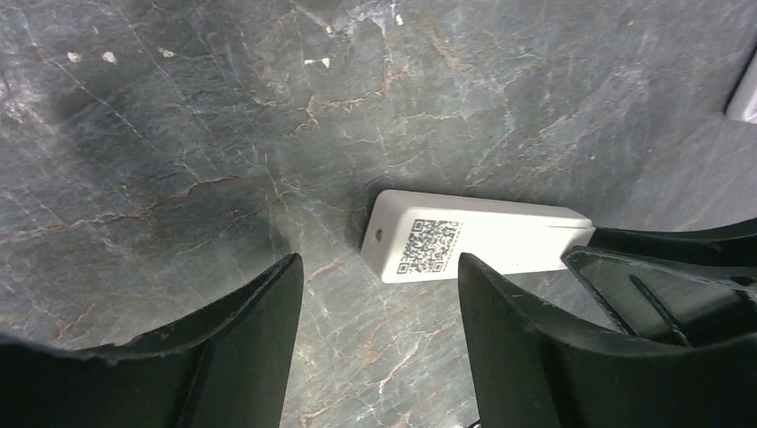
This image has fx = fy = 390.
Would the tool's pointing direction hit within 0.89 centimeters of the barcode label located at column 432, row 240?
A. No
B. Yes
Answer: A
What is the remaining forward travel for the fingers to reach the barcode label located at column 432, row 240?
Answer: 13 millimeters.
